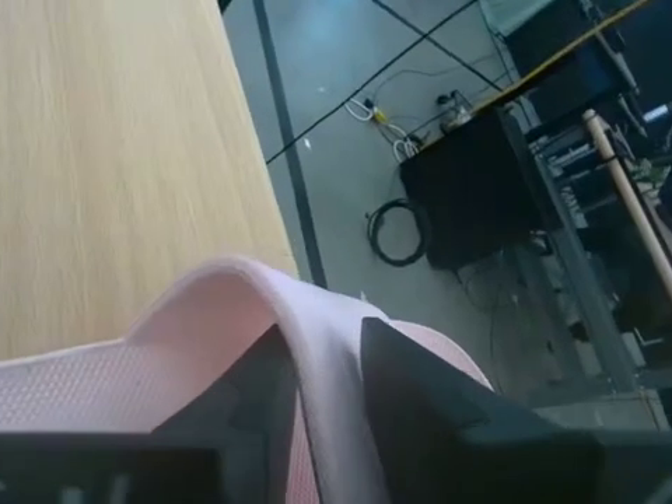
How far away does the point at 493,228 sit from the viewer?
2196 mm

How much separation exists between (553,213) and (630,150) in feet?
2.362

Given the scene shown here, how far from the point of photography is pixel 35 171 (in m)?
0.278

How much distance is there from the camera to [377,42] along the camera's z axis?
2981mm

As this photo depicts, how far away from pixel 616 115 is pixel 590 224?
640 mm

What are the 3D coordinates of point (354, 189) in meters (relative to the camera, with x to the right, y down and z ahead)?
(0.080, -0.282, 2.098)

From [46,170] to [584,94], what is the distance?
122.11 inches

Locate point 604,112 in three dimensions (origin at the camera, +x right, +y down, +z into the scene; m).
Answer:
(1.518, -0.793, 2.749)

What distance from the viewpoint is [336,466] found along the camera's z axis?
82mm

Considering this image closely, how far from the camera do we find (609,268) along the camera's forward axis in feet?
8.442

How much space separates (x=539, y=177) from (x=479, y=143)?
0.310 meters

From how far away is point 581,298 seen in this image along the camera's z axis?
2.428 metres

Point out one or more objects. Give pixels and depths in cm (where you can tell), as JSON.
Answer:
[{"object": "pale pink strap", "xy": [254, 336]}, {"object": "wooden board", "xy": [30, 168], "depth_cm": 27.6}]

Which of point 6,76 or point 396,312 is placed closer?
point 6,76

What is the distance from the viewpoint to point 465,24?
13.973 feet

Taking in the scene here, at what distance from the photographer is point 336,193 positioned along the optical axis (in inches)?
78.16

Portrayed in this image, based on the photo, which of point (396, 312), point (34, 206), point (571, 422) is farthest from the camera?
point (571, 422)

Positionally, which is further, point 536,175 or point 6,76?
point 536,175
